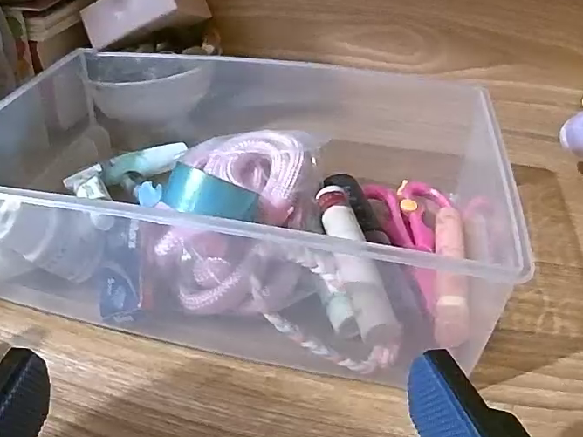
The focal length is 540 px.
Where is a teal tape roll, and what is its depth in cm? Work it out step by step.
Location: (210, 190)
Opposite edges: (165, 181), (257, 215)
Span in pixels = √((257 - 165)² + (215 - 181)²) = 98 px
Physical span ≈ 4.2 cm
Depth = focal length · physical span / span in pixels = 540 · 4.2 / 98 = 23.1 cm
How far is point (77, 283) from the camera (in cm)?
22.7
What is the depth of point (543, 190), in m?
0.315
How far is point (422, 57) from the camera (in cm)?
37.3
